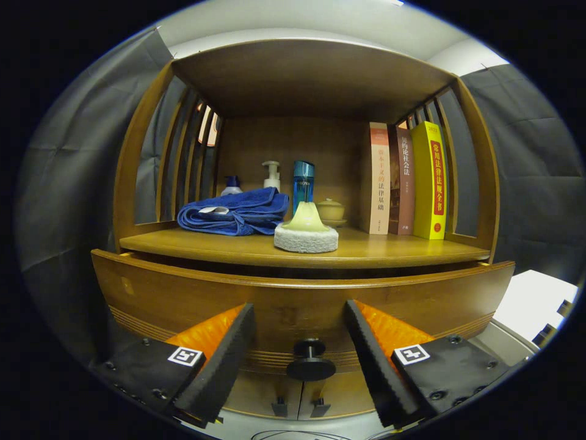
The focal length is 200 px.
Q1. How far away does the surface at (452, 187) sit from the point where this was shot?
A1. It's about 29.9 centimeters away.

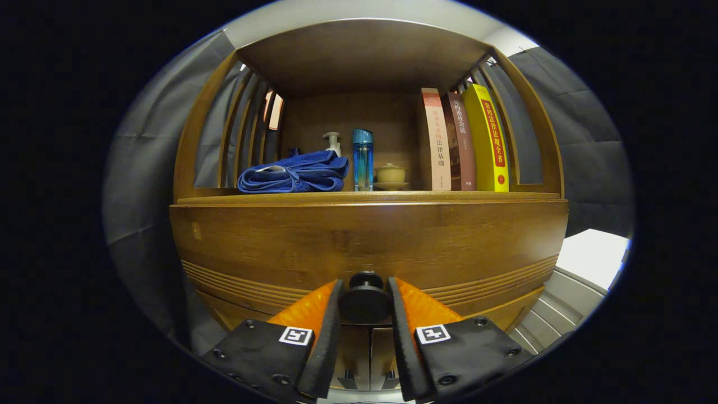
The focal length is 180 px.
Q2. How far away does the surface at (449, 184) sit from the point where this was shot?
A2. It's about 34.9 centimeters away.

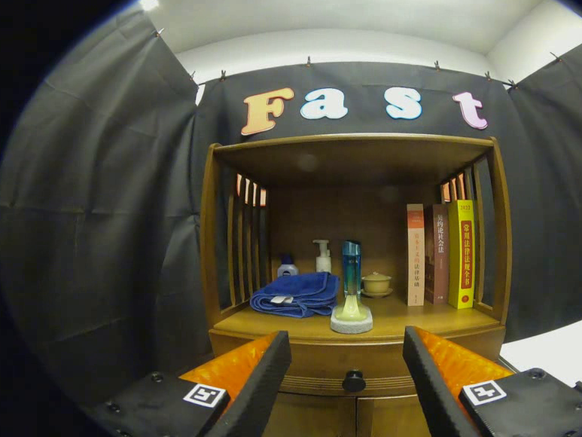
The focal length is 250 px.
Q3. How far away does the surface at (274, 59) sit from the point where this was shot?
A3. It's about 155.0 centimeters away.

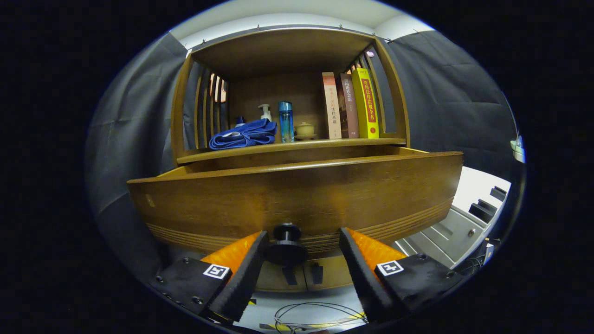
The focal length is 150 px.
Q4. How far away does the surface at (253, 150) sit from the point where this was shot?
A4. It's about 28.8 centimeters away.

